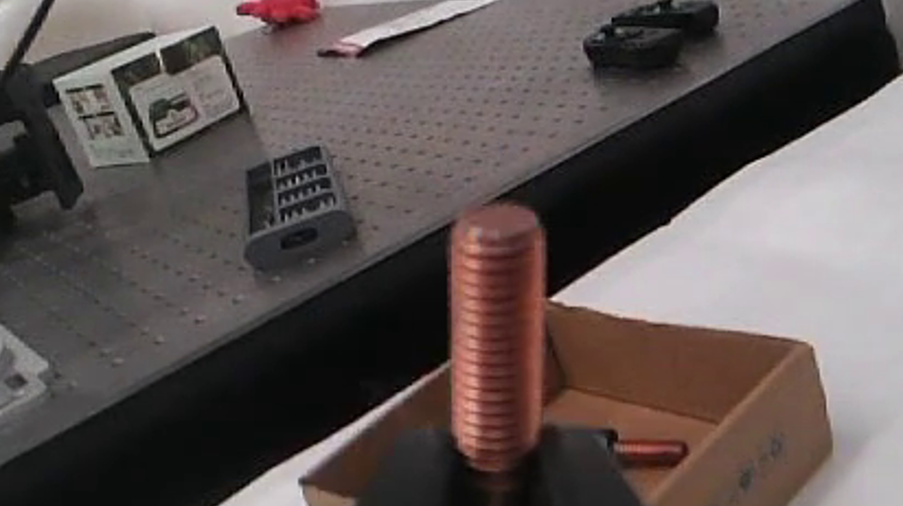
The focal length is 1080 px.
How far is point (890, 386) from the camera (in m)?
0.463
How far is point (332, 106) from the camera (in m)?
1.054
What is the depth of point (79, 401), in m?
0.559
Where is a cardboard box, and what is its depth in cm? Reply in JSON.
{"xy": [143, 99], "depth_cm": 105.6}
